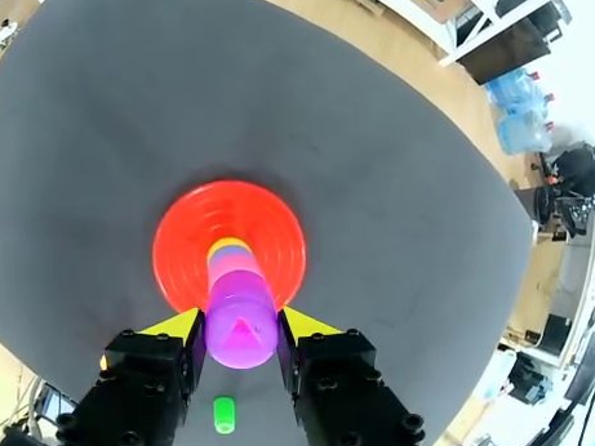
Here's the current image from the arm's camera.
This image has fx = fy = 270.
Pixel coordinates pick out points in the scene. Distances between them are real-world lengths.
how far apart pixel column 336, row 193 and pixel column 418, row 77 Approximately 1.225 m
Depth estimate for pixel column 336, row 193, please. Approximately 0.333 m
Need depth of pixel column 158, row 123 from the camera. Approximately 0.274 m
Which sits further from the lens, pixel column 393, row 343 or pixel column 418, row 77? Pixel column 418, row 77
